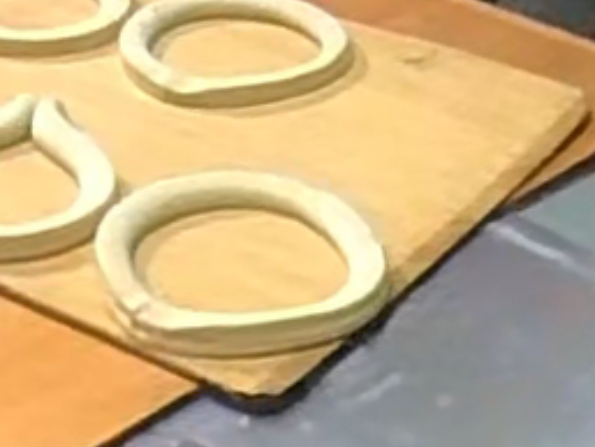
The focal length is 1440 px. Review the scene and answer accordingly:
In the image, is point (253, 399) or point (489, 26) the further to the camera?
point (489, 26)

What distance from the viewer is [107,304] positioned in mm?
772

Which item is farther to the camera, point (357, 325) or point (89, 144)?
point (89, 144)

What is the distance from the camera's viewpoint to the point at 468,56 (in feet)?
3.456

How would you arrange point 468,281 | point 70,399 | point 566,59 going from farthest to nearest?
point 566,59
point 468,281
point 70,399

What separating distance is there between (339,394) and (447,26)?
0.435 m

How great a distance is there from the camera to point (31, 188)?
885 millimetres

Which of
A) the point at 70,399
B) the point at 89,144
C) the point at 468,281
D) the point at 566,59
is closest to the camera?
the point at 70,399

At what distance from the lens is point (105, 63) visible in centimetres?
104.5

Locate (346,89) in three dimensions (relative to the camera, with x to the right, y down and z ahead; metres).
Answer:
(0.034, -0.094, 1.011)

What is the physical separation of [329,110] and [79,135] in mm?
172

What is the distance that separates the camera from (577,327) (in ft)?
2.592

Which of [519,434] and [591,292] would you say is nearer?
[519,434]

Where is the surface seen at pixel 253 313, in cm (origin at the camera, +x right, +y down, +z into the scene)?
(-2.3, 4.7, 75.5)

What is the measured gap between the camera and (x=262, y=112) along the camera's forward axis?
978mm

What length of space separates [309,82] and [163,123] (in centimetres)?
11.2

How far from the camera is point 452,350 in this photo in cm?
76.7

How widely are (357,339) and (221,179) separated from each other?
0.168 metres

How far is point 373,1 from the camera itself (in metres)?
1.170

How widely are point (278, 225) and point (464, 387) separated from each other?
16.5 cm

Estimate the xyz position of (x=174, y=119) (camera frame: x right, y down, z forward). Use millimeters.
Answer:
(-83, -70, 975)

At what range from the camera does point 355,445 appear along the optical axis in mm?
705

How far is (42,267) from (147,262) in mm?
58
